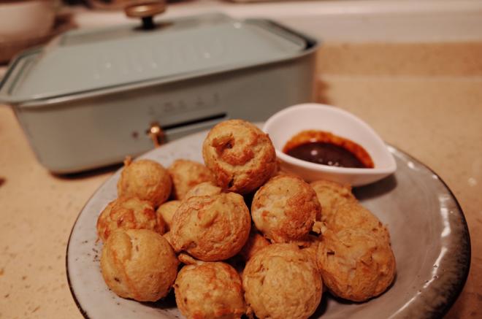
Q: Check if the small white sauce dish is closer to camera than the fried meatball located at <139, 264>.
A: No
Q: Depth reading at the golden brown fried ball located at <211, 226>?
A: 25.9 centimetres
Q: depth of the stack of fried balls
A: 26.5 centimetres
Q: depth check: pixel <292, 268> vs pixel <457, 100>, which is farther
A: Pixel <457, 100>
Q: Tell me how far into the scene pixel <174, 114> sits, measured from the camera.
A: 38.7 centimetres
